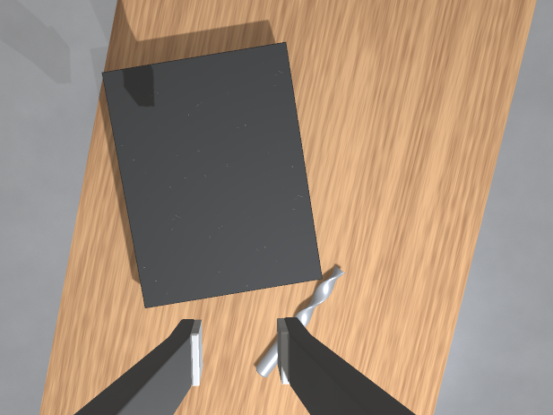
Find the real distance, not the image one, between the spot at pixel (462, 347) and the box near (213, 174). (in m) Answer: 0.263 metres
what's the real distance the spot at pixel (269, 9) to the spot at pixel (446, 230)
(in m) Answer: 0.236 metres
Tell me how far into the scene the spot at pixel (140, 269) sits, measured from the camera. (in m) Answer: 0.334 metres
